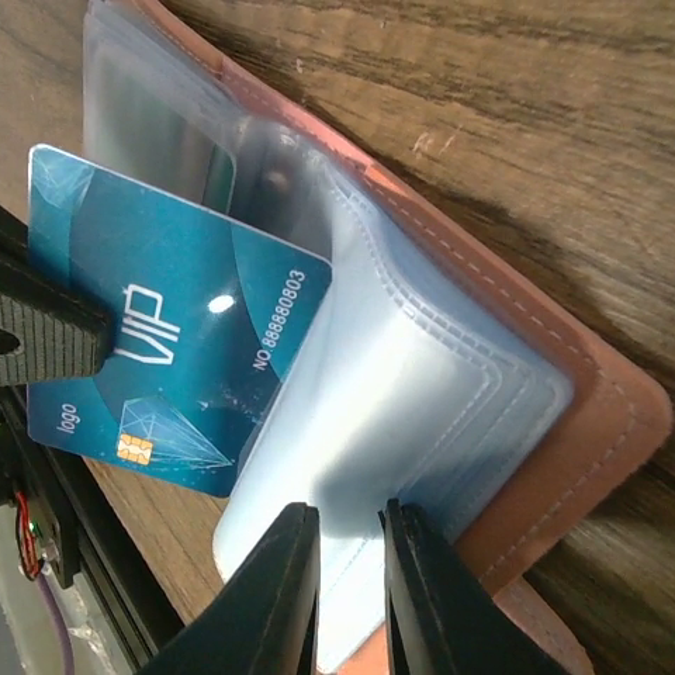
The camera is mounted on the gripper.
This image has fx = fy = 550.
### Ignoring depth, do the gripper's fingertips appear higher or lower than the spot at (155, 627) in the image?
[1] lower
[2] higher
[2]

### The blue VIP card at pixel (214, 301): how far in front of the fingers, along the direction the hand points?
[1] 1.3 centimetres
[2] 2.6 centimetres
[2]

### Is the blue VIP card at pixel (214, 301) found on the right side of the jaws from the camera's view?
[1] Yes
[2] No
[2]

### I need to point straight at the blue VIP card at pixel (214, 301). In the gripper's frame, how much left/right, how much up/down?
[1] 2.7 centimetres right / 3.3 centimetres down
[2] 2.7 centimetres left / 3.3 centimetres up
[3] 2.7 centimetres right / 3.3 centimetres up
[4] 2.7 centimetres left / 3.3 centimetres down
[2]

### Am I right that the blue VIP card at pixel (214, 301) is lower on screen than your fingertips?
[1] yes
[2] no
[2]

